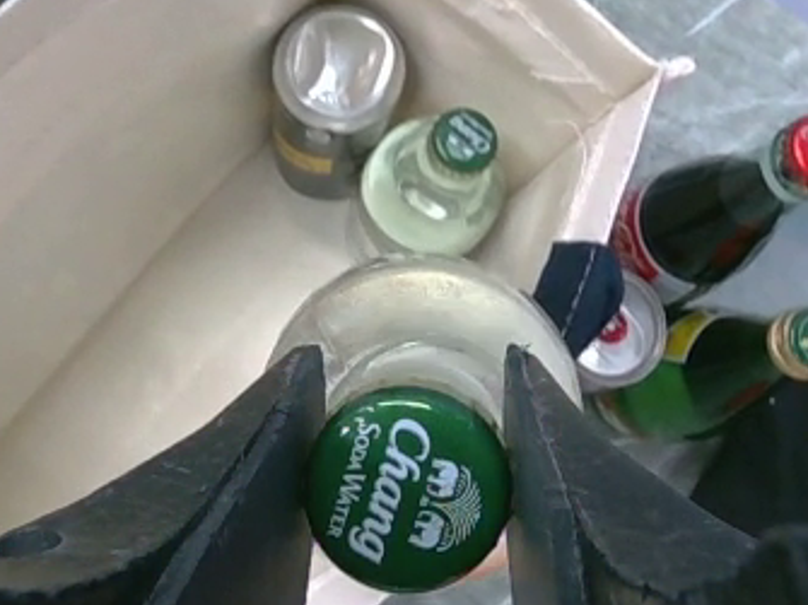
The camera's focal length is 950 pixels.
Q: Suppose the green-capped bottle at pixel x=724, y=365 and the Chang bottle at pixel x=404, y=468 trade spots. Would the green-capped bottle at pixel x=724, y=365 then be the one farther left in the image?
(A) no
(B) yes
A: (B) yes
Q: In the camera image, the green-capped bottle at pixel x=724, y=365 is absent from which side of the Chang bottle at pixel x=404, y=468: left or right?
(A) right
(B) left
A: (B) left
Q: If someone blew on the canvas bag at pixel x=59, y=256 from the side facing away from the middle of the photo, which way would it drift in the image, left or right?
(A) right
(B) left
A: (A) right
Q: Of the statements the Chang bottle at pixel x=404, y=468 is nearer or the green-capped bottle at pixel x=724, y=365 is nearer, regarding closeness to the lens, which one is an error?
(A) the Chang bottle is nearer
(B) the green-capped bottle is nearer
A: (B) the green-capped bottle is nearer
